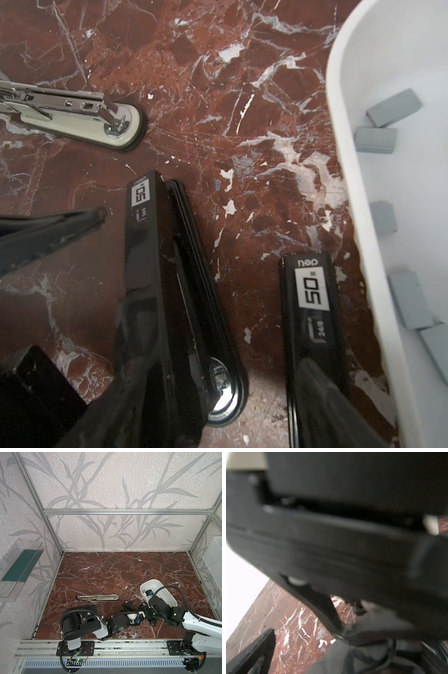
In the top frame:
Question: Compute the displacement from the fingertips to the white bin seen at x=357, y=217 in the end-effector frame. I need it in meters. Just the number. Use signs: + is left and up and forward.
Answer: (-0.053, 0.047, 0.024)

